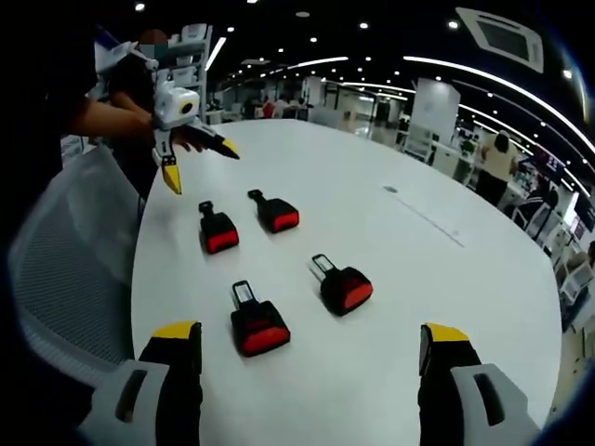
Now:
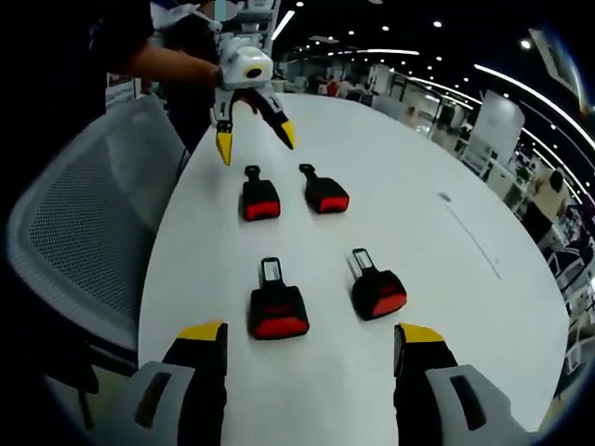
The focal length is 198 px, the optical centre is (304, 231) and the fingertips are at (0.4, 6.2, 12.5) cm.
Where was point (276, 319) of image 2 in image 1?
[259, 333]
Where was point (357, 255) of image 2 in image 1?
[317, 261]
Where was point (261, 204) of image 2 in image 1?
[220, 236]
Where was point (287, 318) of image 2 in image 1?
[269, 330]
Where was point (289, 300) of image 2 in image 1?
[266, 314]
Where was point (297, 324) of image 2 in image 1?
[280, 333]
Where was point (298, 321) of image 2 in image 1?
[280, 331]
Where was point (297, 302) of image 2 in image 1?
[274, 314]
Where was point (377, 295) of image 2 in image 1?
[344, 290]
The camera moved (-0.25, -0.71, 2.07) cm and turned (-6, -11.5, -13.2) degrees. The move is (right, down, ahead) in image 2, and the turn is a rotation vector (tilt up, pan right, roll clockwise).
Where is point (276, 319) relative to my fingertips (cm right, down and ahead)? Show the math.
Match in image 1: (259, 333)
Lens distortion: too large to triangulate
Estimated depth ~ 15.4 cm
Right of the camera ~ -2.3 cm
Down from the camera ~ 7.5 cm
From the fingertips = (right, down, depth) - fingertips = (-2.3, 7.5, 15.4) - (0.4, 6.2, 12.5) = (-2.7, 1.3, 2.9) cm
Would closing now pinch that exact spot? no
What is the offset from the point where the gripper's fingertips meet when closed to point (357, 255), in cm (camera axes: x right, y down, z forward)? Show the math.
Match in image 1: (317, 261)
Lens distortion: small
Without the rotation = (317, 261) rotated by (6, 11.5, 13.2) degrees = (352, 248)
Disparity in y = 248 - 255 = -7 px, too small to triangulate
Estimated depth ~ 23.5 cm
Right of the camera ~ 6.5 cm
Down from the camera ~ 3.1 cm
From the fingertips = (right, down, depth) - fingertips = (6.5, 3.1, 23.5) - (0.4, 6.2, 12.5) = (6.1, -3.1, 11.0) cm
Would closing now pinch that exact spot? no
